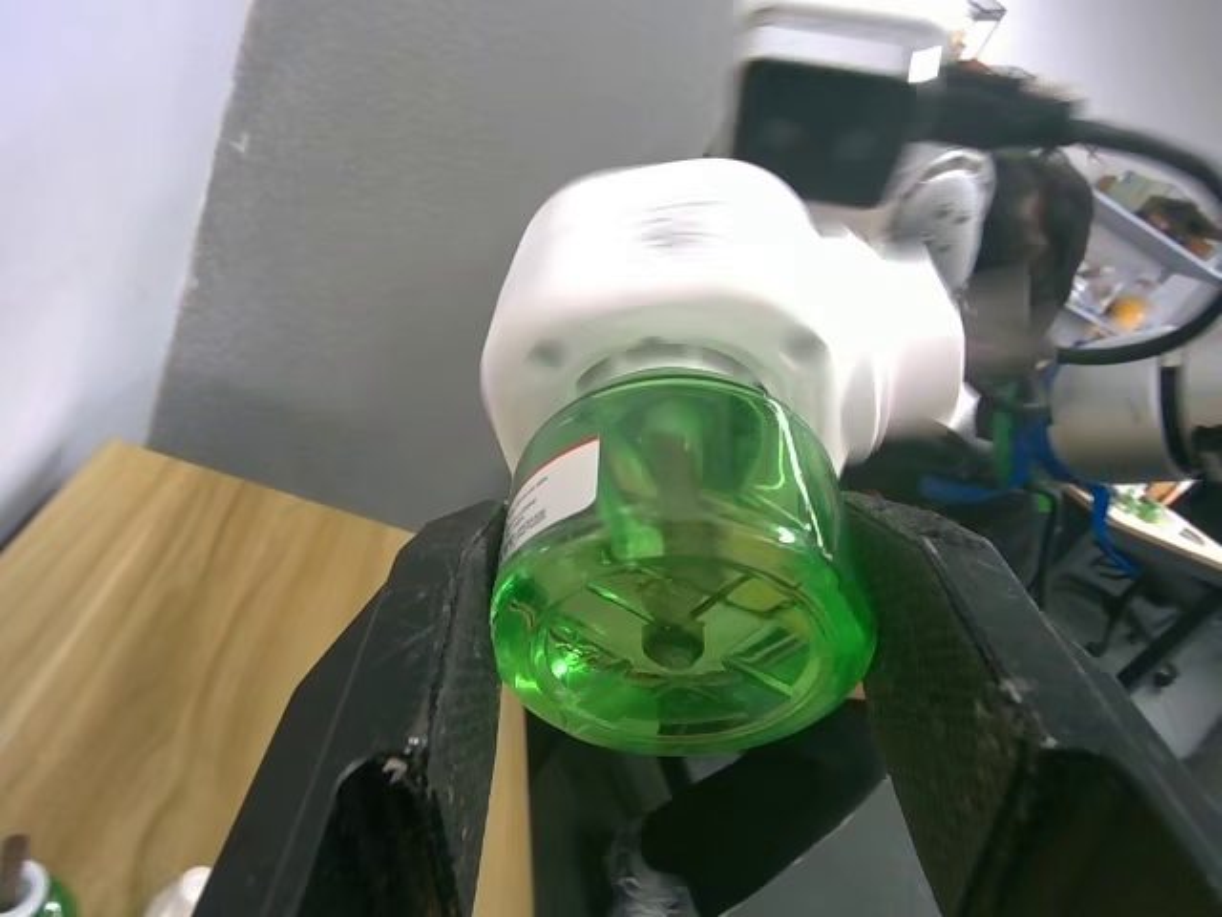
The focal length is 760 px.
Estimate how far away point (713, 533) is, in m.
0.08
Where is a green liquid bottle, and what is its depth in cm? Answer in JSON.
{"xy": [680, 612], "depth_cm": 8.3}
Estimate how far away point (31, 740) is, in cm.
32.2
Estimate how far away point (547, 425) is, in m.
0.10
